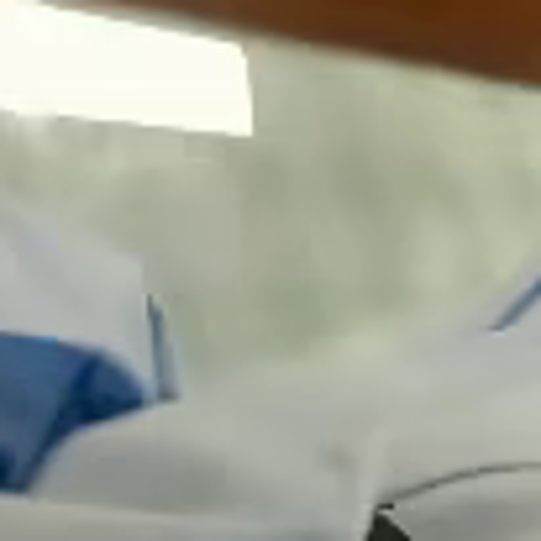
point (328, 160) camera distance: 28 inches
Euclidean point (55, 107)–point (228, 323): 5 inches
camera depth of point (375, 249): 27 inches
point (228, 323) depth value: 24 inches
